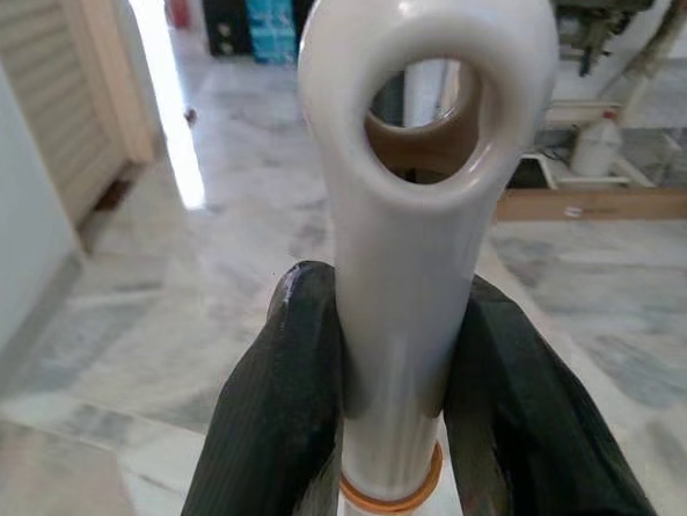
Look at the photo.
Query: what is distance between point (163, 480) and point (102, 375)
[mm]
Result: 320mm
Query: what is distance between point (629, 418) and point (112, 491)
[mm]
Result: 1041mm
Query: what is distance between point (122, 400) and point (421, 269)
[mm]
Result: 1122mm
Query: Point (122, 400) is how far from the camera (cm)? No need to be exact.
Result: 103cm
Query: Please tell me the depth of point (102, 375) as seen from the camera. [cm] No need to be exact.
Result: 108cm
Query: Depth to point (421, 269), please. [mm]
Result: 64mm
